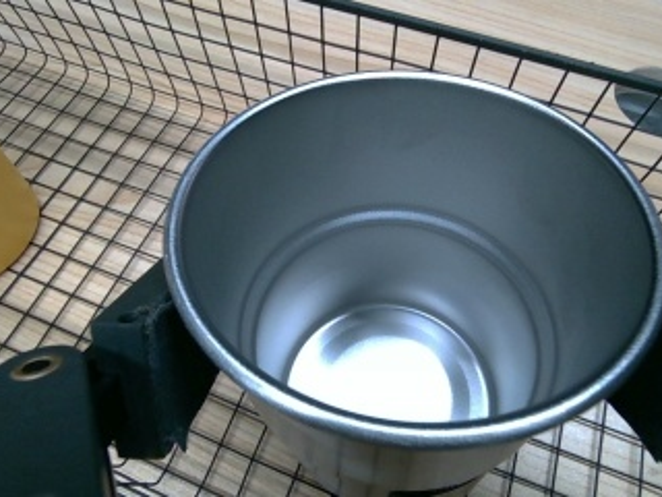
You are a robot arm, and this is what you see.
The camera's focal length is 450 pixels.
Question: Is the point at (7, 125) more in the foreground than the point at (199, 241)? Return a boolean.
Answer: false

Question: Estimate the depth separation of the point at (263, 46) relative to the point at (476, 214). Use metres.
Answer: 0.141 m

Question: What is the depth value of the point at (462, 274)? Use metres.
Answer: 0.111 m

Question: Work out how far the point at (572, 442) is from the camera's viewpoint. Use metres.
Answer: 0.143 m

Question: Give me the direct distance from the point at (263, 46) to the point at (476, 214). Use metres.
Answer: 0.186 m

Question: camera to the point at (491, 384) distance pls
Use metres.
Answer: 0.109 m

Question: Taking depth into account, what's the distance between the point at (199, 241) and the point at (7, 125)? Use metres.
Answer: 0.204 m

